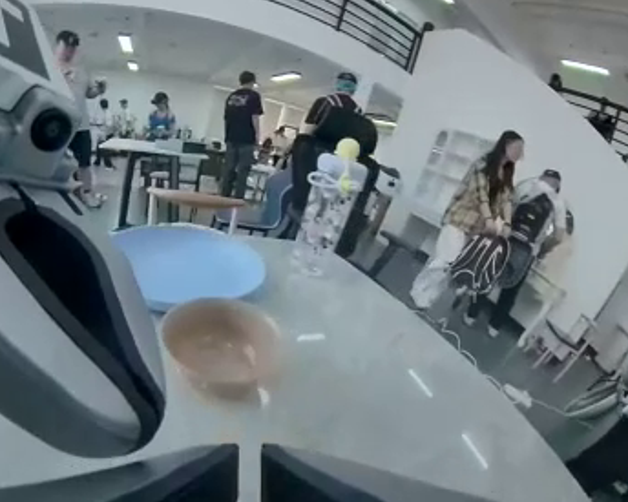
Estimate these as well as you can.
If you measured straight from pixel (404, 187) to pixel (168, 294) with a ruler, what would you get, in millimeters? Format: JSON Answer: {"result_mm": 4477}
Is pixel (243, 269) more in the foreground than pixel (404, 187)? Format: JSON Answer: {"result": true}
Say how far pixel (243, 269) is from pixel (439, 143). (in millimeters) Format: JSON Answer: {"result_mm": 4316}
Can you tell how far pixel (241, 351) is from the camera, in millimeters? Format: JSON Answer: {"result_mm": 262}
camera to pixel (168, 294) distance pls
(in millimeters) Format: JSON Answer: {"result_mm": 321}
